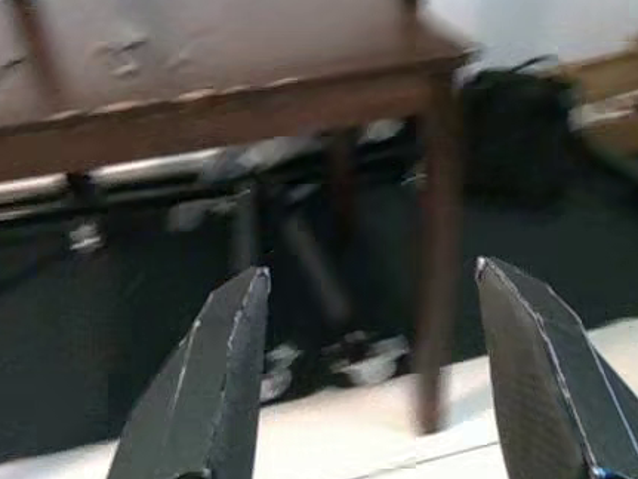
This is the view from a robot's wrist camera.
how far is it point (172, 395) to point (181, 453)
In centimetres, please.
Around 1.0 cm.
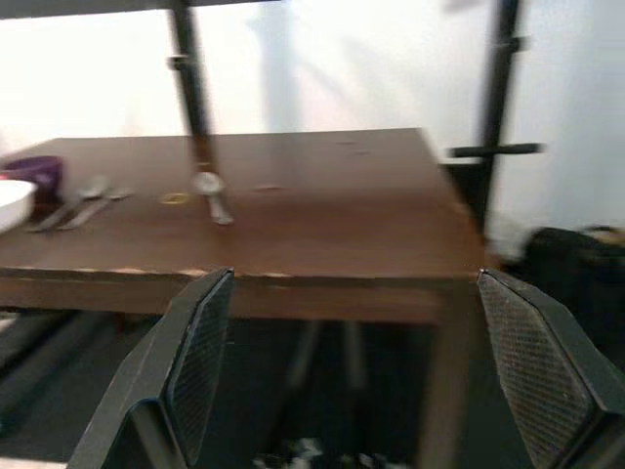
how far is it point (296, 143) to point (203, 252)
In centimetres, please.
Around 47.3 cm.
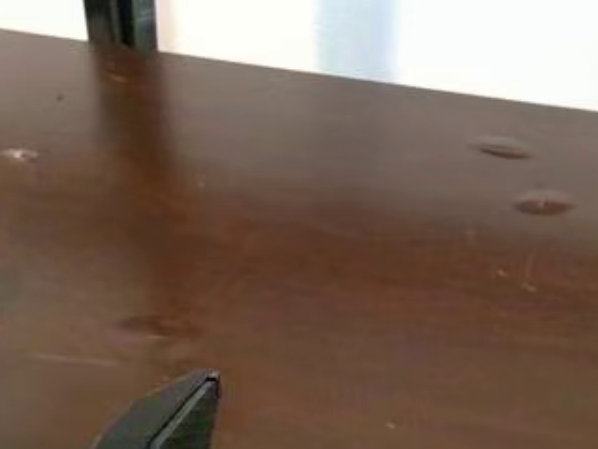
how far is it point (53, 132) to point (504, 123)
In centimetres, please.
Around 31.3 cm.
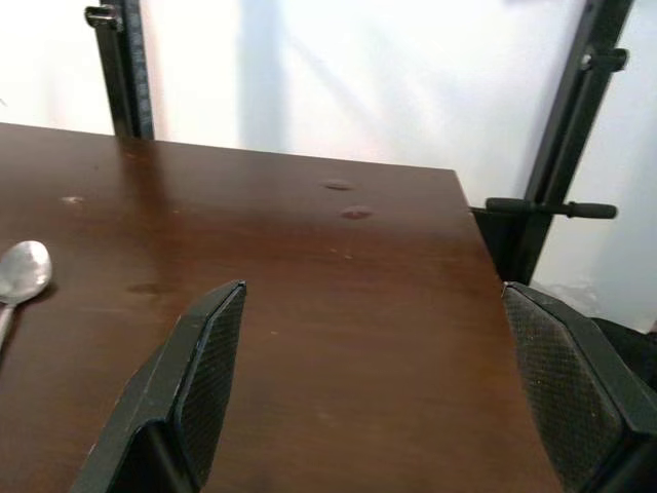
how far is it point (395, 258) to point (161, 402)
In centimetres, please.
Around 33.4 cm.
